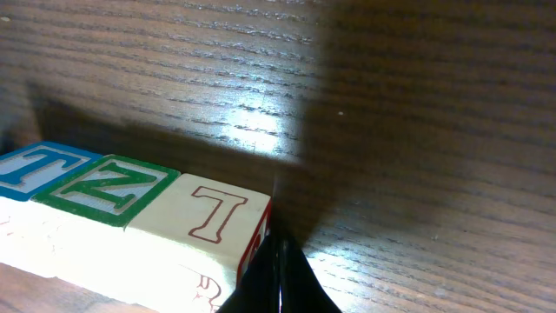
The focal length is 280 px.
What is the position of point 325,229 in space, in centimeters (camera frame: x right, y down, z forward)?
(1.6, 2.3, 8.8)

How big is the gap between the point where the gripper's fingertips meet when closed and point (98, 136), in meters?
0.073

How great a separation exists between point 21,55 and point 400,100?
11.6cm

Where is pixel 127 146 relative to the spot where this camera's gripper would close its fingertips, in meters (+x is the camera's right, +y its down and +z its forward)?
(-0.050, -0.038, 0.000)

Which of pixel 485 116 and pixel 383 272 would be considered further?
pixel 383 272

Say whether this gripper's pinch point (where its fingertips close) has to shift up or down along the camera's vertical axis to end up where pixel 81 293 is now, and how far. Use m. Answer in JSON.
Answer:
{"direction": "down", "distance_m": 0.039}

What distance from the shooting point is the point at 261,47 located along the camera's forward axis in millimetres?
70

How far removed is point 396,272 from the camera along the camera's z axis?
8.8 centimetres

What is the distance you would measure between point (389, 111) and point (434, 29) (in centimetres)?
1.9

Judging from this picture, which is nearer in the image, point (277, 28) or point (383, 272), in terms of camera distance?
point (277, 28)

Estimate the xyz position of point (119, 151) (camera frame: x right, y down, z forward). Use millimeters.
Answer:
(-54, -1, 97)

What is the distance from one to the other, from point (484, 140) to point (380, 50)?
0.032 meters

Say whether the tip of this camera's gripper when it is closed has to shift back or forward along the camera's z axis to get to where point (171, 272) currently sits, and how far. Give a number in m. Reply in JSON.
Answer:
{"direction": "back", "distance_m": 0.022}

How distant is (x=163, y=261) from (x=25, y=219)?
0.137 ft

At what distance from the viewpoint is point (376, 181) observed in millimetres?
77

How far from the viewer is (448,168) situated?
0.070m

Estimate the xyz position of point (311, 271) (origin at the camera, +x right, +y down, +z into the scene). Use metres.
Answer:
(0.009, 0.029, 0.070)

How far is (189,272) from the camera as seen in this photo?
71mm

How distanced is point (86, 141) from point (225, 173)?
53mm

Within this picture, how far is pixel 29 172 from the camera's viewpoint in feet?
0.276

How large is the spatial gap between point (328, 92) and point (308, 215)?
0.038m

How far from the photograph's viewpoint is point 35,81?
0.093m

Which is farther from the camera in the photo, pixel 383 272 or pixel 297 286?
pixel 383 272

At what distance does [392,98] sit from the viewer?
0.067 m

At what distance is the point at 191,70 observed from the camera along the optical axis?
3.03 inches
